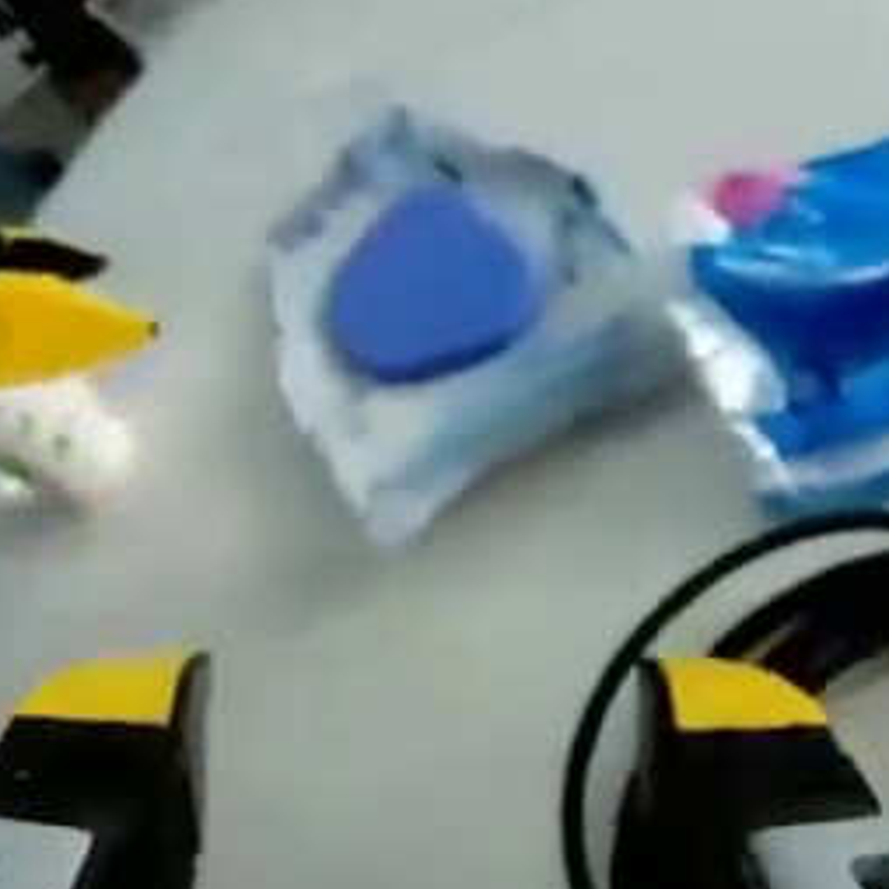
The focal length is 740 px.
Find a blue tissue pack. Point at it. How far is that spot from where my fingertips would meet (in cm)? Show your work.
Where the fingertips would meet: at (475, 640), depth ~ 12.8 cm
Blue tissue pack: at (442, 355), depth ~ 23.6 cm
Ahead = object depth - fingertip depth = 23.6 - 12.8 = 10.8 cm
Right of the fingertips ~ -0.2 cm
Down from the fingertips ~ -5.0 cm
Total distance = sqrt(ahead**2 + right**2 + down**2) = sqrt(10.8**2 + (-0.2)**2 + (-5.0)**2) = 11.9 cm
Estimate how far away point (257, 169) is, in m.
0.474
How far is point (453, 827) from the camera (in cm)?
14.8
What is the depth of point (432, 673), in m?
0.180
